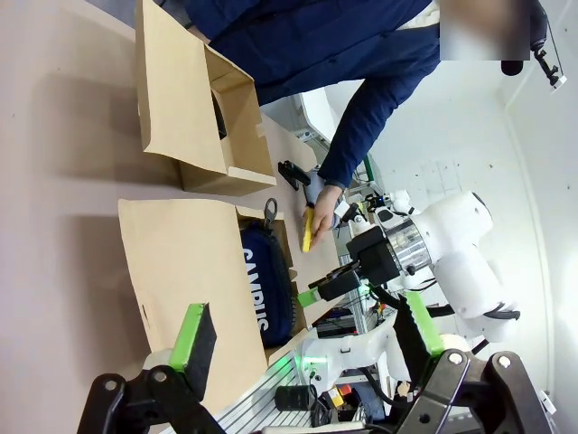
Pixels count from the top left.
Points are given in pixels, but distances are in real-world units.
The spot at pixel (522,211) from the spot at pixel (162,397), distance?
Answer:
Roughly 12.7ft.
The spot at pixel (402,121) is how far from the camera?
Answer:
Close to 11.2ft.
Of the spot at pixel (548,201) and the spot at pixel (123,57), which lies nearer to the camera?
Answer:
the spot at pixel (123,57)
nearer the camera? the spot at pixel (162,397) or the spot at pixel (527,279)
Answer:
The spot at pixel (162,397) is nearer the lens.
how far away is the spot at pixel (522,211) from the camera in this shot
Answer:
Depth: 9.7ft.
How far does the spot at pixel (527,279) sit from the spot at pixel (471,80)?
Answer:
About 7.3ft apart.
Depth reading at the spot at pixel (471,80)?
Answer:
Roughly 9.4ft from the viewpoint.
